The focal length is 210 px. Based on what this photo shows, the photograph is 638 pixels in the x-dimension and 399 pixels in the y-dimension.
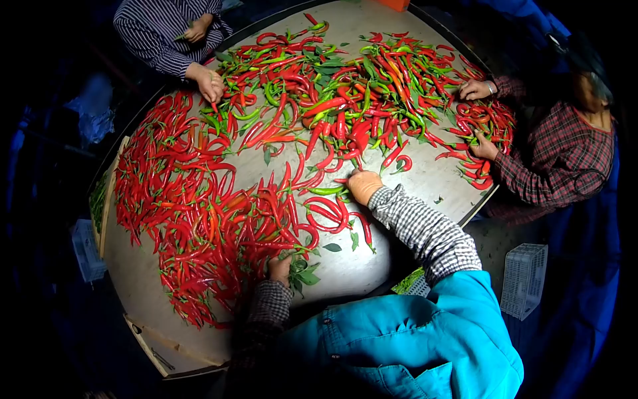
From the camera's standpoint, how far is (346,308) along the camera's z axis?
0.991 ft

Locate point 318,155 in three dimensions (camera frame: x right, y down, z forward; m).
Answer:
(-0.006, -0.139, 0.603)

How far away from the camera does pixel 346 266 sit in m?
0.562

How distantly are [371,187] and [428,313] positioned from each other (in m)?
0.303

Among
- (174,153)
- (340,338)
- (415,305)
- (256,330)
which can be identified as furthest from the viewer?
(174,153)

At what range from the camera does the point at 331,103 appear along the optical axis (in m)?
0.521

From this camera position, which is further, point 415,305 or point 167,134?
point 167,134

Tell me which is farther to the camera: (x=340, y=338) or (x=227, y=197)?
(x=227, y=197)

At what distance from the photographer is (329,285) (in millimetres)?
559

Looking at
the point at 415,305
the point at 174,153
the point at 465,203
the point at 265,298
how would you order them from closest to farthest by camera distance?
the point at 415,305 → the point at 265,298 → the point at 465,203 → the point at 174,153

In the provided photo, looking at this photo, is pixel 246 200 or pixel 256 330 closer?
pixel 256 330

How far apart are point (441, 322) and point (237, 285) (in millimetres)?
531

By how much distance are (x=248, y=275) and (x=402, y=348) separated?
48.3 centimetres

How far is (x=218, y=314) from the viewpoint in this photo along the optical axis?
555 millimetres

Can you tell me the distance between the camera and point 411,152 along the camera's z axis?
1.911 feet

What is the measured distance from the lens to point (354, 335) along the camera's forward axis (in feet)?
0.732

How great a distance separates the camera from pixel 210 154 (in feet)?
1.949

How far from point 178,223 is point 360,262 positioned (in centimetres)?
60.2

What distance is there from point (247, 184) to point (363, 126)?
390 millimetres

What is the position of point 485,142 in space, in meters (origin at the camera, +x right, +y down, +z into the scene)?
(0.525, -0.188, 0.472)

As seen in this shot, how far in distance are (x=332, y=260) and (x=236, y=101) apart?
0.625 meters

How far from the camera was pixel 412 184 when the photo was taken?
570 mm

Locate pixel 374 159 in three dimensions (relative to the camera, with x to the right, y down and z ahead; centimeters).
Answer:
(16.1, -12.7, 58.7)
